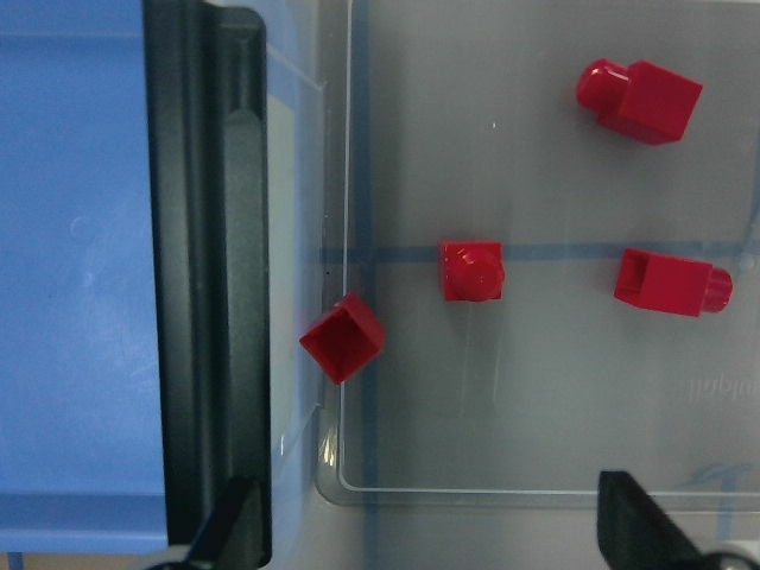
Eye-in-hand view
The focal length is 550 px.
Rotate the picture so its left edge becomes the top. Is the hollow red cube-like block at 645,101 now below or above the tiny bright red plastic block at 347,337?
[A] below
[B] above
Answer: A
After a left-right flip of the image, is the hollow red cube-like block at 645,101 to the left or right of the tiny bright red plastic block at 347,337?
[A] right
[B] left
Answer: B
